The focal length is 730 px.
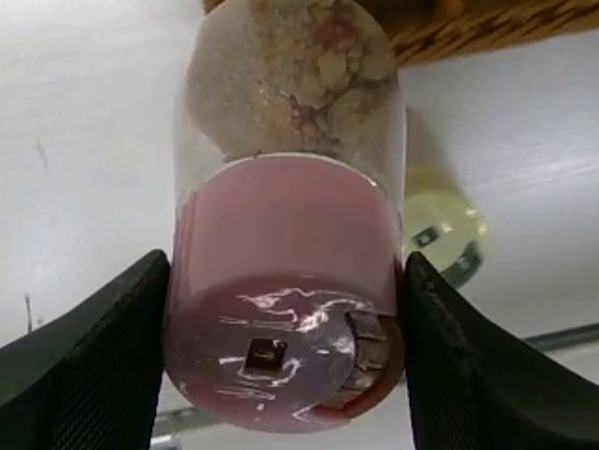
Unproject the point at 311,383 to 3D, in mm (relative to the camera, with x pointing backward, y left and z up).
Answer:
(-131, -2, -28)

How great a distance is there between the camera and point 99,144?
1.216 ft

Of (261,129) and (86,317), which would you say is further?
(261,129)

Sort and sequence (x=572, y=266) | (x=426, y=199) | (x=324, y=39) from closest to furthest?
1. (x=324, y=39)
2. (x=426, y=199)
3. (x=572, y=266)

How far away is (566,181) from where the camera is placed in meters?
0.400

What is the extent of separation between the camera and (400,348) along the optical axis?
0.127m

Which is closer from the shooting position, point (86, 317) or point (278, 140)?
point (86, 317)

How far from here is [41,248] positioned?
0.390 meters

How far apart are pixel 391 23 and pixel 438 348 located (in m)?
0.249

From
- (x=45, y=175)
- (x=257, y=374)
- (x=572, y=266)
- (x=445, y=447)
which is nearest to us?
(x=445, y=447)

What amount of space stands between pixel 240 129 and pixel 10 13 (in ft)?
0.810

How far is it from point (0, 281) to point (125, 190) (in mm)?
86

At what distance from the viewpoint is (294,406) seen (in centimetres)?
13.4

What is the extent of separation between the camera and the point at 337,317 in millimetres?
123

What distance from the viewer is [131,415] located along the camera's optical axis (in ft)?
0.378

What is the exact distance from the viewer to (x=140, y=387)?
0.120 metres

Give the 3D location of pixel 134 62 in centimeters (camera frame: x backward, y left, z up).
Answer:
(-35.6, 8.1, 8.0)

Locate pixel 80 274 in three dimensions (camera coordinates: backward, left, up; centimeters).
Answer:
(-39.7, 11.7, -2.6)

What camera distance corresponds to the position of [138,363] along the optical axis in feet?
0.393

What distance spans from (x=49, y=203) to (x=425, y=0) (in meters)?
0.216

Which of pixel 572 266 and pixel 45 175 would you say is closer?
pixel 45 175

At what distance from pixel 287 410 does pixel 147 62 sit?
0.852 feet
